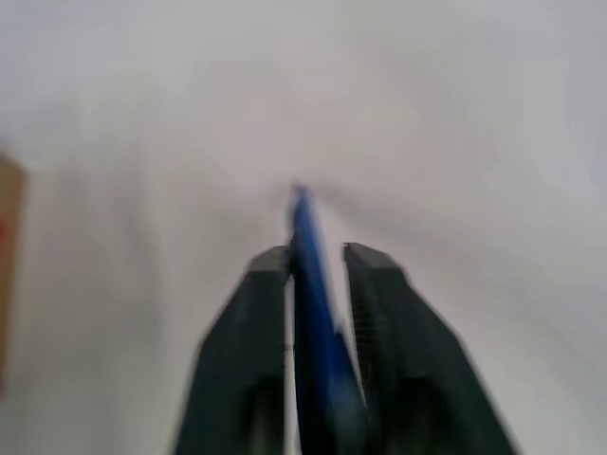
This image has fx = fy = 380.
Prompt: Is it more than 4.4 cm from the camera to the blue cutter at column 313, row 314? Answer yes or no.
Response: yes

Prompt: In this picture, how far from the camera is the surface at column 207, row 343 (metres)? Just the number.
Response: 0.063

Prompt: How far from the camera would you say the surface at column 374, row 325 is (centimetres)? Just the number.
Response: 6.7

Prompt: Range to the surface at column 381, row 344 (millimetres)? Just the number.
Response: 63

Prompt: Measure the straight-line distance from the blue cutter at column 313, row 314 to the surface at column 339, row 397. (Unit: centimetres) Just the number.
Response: 1.9

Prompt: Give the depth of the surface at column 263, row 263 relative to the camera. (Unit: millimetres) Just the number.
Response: 86

